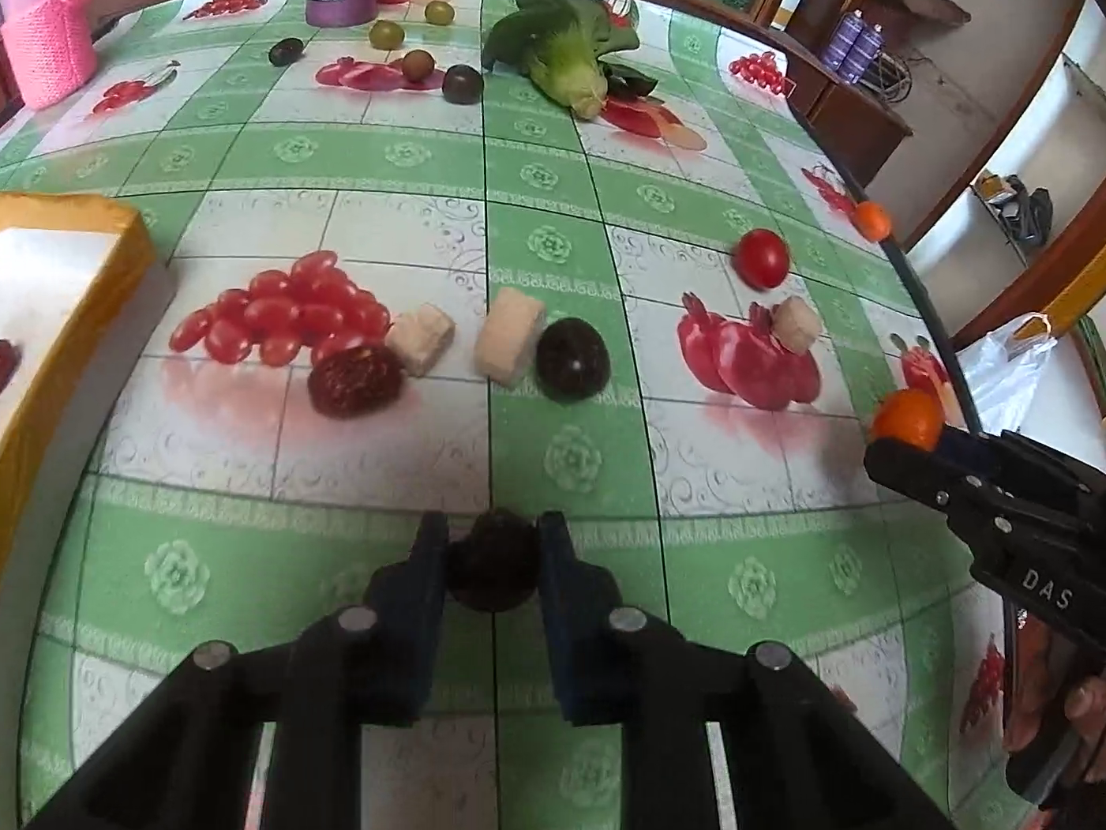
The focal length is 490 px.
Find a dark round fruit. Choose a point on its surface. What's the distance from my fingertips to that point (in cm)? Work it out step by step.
Where the fingertips would meet: pixel (488, 527), depth ≈ 13.1 cm
Dark round fruit: pixel (573, 361), depth ≈ 15.4 cm
Ahead = object depth - fingertip depth = 15.4 - 13.1 = 2.3 cm
Right of the fingertips ≈ 2.7 cm
Down from the fingertips ≈ -4.8 cm
Distance = √(ahead² + right² + down²) = √(2.3² + 2.7² + (-4.8)²) = 6.0 cm
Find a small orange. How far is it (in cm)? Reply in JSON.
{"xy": [906, 425], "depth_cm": 13.3}
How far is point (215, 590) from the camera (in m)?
0.117
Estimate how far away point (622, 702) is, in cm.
6.1
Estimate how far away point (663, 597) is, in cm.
14.2
